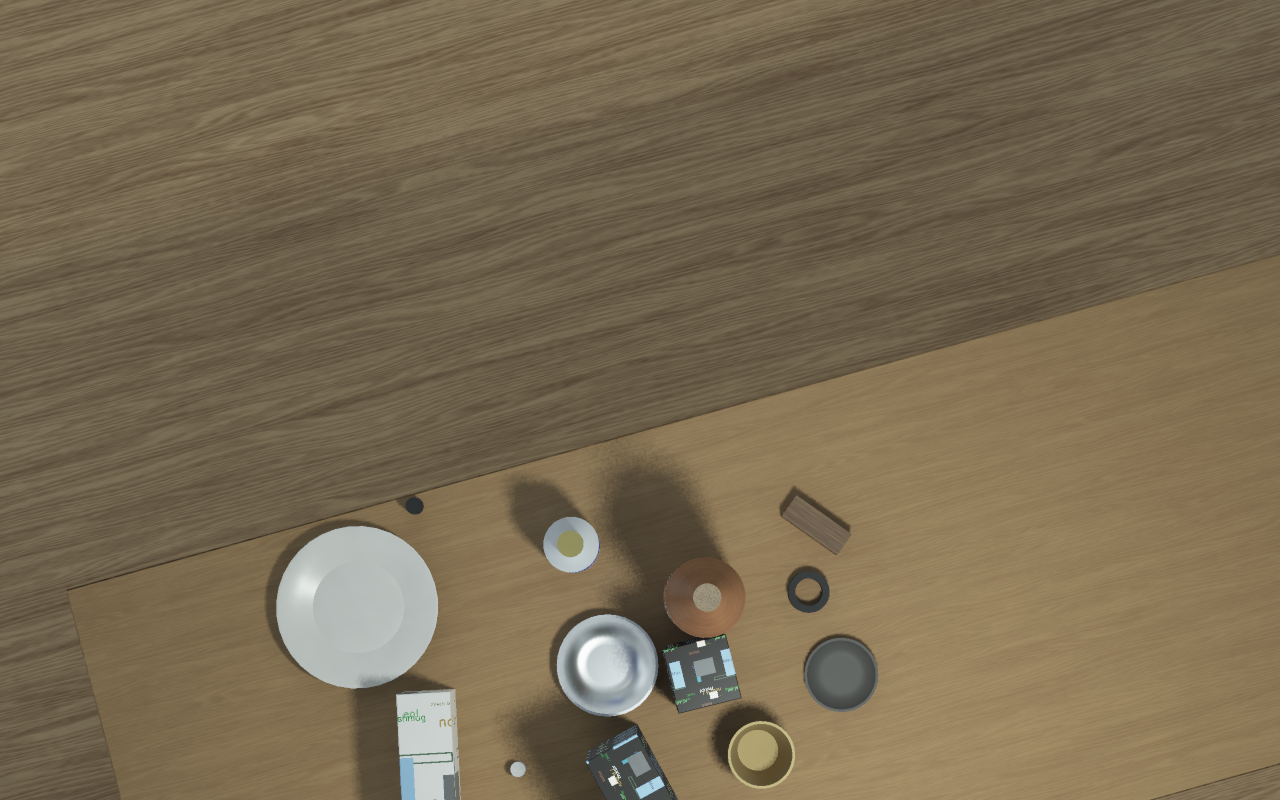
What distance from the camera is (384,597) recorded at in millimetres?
3203

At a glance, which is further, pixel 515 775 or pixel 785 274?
pixel 785 274

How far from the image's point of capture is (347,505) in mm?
4160

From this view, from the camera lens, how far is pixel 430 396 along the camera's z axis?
4.17m

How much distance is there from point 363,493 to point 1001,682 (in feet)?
4.25

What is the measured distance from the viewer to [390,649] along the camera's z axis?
319.5cm

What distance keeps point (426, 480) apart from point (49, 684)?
65.0 centimetres

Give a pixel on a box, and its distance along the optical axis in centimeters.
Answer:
[701,672], 299.5 centimeters

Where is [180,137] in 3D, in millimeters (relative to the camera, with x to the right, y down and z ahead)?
(-708, -405, 4200)

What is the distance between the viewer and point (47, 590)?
4151 millimetres

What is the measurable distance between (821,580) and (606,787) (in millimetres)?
395

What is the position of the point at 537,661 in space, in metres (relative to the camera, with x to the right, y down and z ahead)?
(-0.120, 0.307, 3.202)

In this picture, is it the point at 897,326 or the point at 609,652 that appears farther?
the point at 897,326

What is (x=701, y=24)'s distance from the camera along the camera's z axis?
421.3 cm

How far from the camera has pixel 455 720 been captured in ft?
10.41

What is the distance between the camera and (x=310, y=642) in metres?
3.19

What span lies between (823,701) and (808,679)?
0.03 metres
